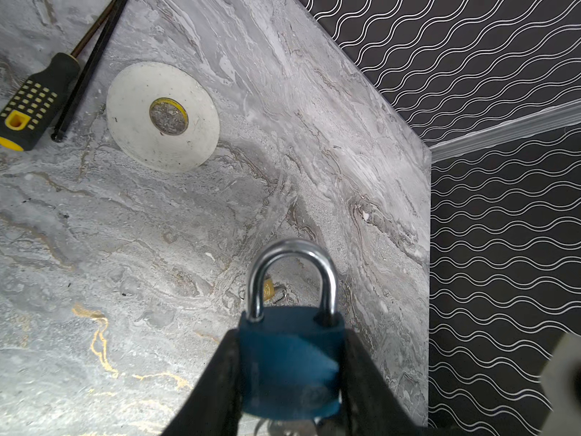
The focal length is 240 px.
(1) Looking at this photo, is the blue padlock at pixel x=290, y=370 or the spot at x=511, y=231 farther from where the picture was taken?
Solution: The spot at x=511, y=231
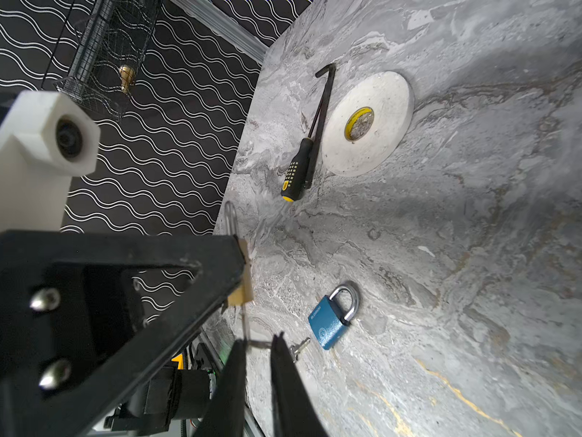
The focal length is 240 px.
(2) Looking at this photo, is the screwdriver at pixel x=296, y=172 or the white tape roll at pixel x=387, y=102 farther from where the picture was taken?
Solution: The screwdriver
